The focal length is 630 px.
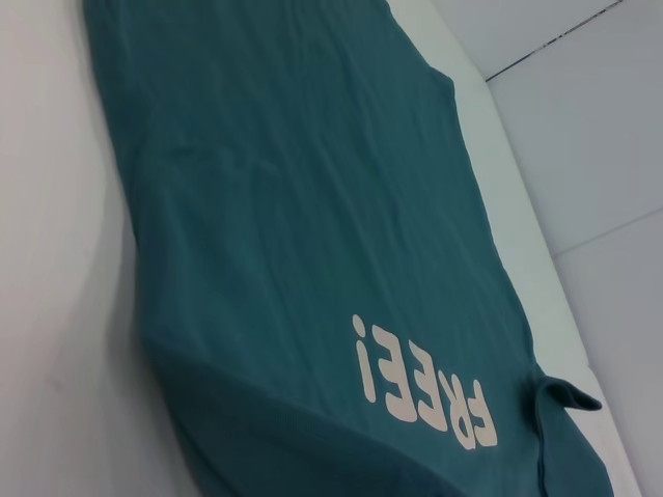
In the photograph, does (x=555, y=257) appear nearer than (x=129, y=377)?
No

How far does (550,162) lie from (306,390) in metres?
0.872

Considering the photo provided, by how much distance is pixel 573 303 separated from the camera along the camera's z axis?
940 mm

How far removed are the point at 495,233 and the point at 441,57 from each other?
0.312 metres

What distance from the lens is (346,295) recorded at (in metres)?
0.347

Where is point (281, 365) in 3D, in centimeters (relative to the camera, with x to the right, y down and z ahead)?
(-2.1, 4.9, 26.3)

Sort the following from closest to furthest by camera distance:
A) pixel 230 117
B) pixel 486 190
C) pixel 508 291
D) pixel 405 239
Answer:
1. pixel 230 117
2. pixel 405 239
3. pixel 508 291
4. pixel 486 190

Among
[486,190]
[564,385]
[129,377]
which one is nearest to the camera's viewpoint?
[129,377]

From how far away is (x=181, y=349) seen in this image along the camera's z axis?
212 millimetres

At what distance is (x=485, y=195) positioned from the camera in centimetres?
77.4

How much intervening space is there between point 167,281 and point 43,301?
44 mm

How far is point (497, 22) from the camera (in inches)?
41.75

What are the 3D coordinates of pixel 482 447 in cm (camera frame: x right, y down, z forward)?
(9.9, 13.1, 41.8)

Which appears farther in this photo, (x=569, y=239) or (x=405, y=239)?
(x=569, y=239)

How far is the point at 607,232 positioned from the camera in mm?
945

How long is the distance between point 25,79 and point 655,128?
36.95 inches

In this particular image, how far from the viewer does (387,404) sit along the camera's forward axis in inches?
13.12

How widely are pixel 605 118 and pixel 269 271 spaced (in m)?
0.872

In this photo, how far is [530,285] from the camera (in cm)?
77.3

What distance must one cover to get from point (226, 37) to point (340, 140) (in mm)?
112

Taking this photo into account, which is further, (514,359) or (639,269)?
(639,269)

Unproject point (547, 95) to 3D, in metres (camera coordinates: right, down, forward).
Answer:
(0.362, -0.257, 1.077)

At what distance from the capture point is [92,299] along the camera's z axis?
0.203 m
